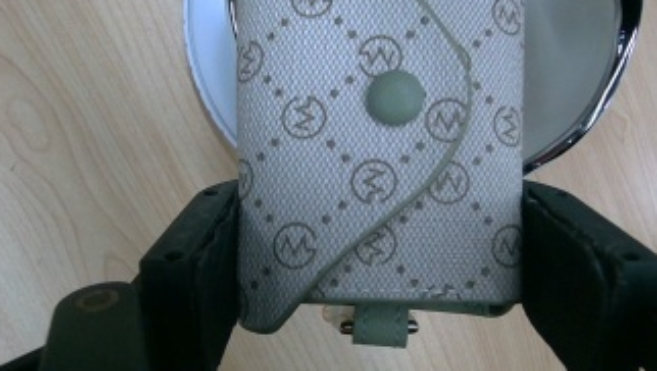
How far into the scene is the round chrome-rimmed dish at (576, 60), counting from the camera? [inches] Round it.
5 in.
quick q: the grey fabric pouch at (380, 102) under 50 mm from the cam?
No.
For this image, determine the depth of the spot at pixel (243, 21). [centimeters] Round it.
9 cm.
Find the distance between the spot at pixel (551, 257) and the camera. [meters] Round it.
0.08 m.
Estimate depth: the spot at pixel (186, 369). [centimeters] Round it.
7 cm.
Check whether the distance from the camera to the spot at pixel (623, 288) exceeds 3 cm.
Yes.
